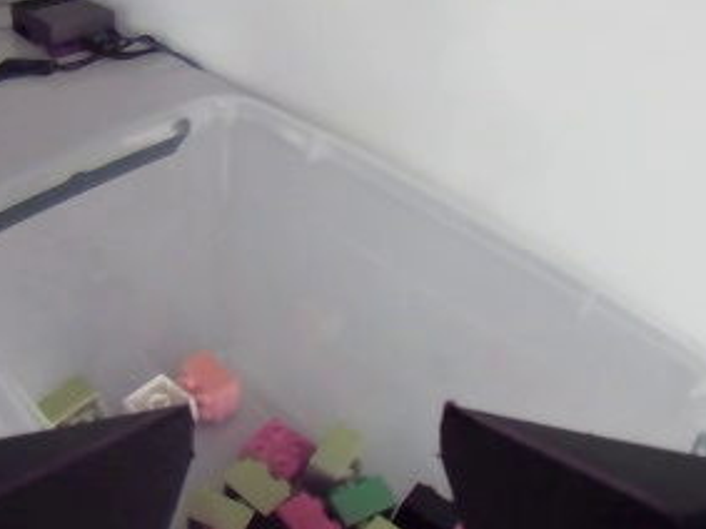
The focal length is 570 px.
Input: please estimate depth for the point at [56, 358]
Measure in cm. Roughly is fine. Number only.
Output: 26
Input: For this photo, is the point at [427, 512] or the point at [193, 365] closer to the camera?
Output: point at [427, 512]
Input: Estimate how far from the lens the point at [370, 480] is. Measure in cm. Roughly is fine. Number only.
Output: 28
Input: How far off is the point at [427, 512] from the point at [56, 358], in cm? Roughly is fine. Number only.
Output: 21
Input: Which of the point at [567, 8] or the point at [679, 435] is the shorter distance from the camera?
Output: point at [679, 435]
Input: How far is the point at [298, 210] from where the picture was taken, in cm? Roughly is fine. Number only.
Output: 28
